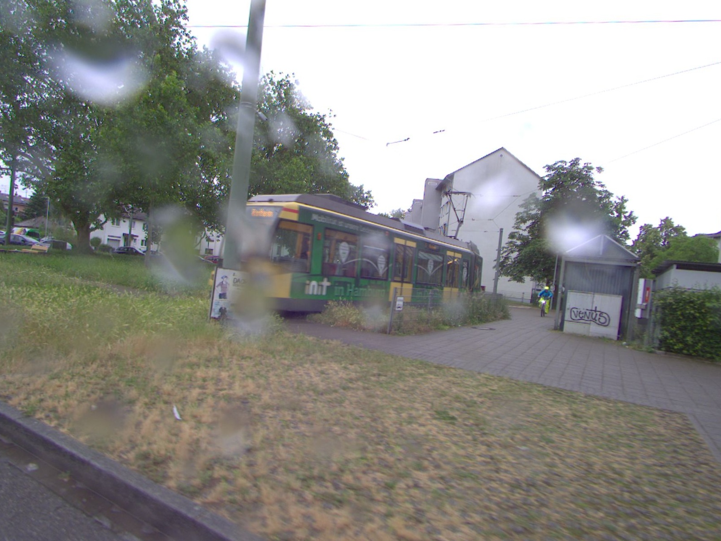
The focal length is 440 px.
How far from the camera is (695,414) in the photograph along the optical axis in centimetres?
605

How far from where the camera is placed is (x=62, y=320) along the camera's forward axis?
214 inches

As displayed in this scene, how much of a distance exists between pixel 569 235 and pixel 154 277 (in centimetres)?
3584

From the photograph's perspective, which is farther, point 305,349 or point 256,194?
point 256,194

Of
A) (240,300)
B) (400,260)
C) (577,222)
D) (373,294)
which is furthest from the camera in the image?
(577,222)

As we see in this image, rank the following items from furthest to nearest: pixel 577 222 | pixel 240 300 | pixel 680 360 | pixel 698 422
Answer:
1. pixel 577 222
2. pixel 680 360
3. pixel 240 300
4. pixel 698 422

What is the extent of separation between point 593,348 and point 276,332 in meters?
8.28

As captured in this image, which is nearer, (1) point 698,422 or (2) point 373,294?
(1) point 698,422

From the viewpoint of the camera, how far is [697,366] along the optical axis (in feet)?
33.3

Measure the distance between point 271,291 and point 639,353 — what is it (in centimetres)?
941

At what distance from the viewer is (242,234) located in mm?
7979

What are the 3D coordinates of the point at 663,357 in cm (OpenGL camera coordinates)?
(740, -205, -1107)

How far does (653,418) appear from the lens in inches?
225

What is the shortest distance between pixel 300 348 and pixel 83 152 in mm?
27472

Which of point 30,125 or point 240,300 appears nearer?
point 240,300

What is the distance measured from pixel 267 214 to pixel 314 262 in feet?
5.77

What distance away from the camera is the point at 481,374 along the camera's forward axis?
7143 mm

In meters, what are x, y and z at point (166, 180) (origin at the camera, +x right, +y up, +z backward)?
(-10.61, 4.73, -24.02)

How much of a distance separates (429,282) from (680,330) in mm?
8046

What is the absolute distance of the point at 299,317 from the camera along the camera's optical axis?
39.4ft

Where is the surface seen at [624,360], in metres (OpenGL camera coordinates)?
(5.98, -1.96, -10.23)

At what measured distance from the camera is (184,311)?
8.22 m

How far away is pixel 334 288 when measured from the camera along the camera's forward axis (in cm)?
1264
